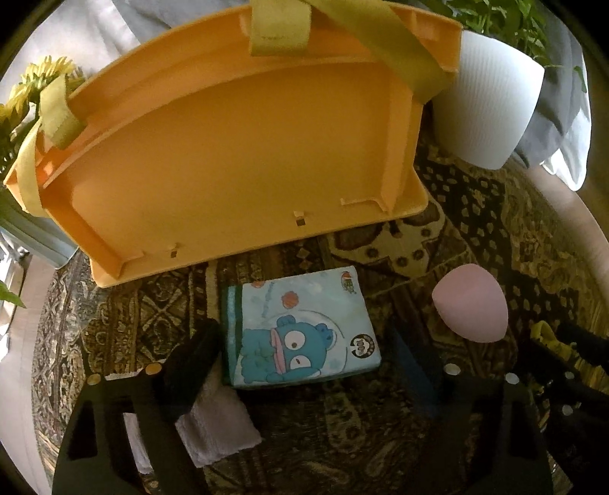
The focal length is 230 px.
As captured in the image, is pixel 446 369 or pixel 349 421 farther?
pixel 349 421

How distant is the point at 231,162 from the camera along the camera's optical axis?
0.112m

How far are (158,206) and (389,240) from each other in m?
0.154

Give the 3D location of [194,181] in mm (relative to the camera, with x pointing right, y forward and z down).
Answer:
(-59, 115, -43)

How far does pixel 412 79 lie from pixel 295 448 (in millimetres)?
183

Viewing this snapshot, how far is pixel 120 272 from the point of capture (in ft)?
0.490

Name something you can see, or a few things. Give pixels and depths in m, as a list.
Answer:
- orange basket [236,152]: 0.107 m
- light-blue tissue pack [301,331]: 0.099 m
- pink egg-shaped sponge [472,305]: 0.093 m
- pale lilac towel [217,427]: 0.074 m

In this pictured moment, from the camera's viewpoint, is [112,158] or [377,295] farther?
[377,295]

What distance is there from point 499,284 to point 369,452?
0.456 feet

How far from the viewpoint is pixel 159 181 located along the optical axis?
0.108m

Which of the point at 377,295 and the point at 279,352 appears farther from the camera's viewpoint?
the point at 377,295

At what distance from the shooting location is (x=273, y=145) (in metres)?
0.108

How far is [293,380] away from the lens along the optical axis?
89 mm

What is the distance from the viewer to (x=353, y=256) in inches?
5.94

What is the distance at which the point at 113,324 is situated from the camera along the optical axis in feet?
0.458

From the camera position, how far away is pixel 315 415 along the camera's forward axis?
0.326 feet

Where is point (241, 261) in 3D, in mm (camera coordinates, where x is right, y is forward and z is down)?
(-41, 156, 2)

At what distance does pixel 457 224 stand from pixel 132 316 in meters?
0.265
